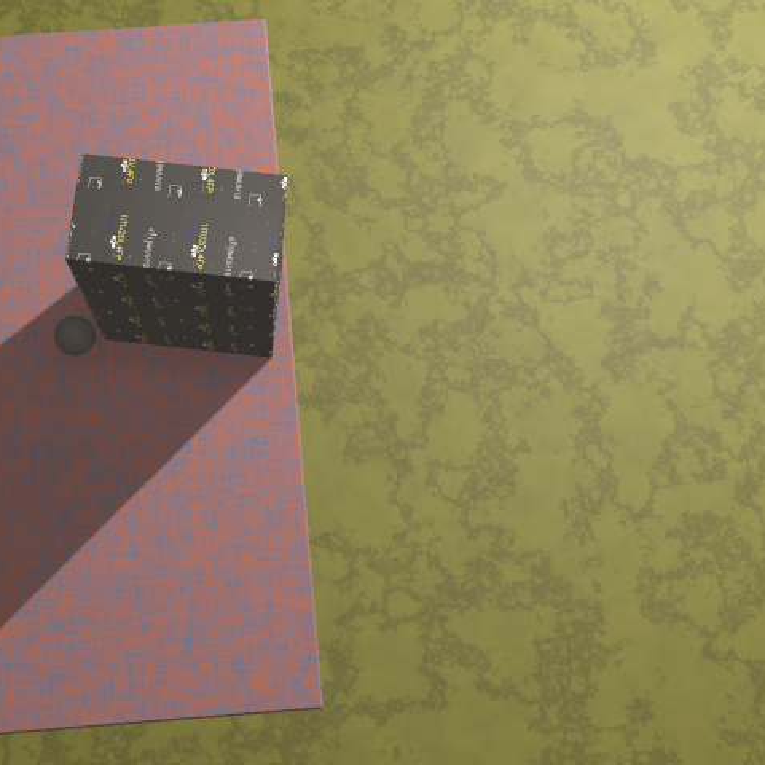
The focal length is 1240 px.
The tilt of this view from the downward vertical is 14 deg.
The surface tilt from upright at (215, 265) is 90 deg.
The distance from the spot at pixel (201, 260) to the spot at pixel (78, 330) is 23.4 cm.
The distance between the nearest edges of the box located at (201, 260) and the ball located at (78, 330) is 0.6 cm.
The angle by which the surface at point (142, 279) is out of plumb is 0 deg.
